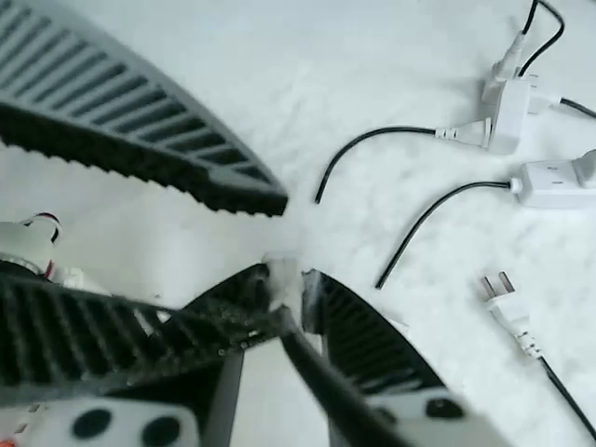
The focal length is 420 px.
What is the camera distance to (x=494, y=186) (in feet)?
1.006

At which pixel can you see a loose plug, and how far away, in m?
[507,307], 0.253 m

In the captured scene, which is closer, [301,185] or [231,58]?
[301,185]

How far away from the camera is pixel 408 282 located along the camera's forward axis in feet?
0.896

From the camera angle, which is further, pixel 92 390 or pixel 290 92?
pixel 290 92

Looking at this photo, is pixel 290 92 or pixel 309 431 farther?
pixel 290 92

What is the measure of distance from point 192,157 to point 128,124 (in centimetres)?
1.3

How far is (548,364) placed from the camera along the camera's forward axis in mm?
245

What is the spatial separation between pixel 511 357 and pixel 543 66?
0.853ft

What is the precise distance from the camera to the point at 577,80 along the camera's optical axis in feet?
1.172

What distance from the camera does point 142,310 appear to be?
7.6cm

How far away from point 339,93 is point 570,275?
221 mm

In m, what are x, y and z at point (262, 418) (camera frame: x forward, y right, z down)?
(0.237, -0.025, 0.109)

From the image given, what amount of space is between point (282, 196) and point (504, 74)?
0.306 m

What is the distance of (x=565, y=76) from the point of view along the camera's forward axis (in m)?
0.360

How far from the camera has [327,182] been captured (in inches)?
12.39

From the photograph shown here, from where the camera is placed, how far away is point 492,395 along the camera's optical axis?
239 mm

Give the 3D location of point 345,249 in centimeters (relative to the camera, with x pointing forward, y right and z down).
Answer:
(28.7, 2.7, 1.7)
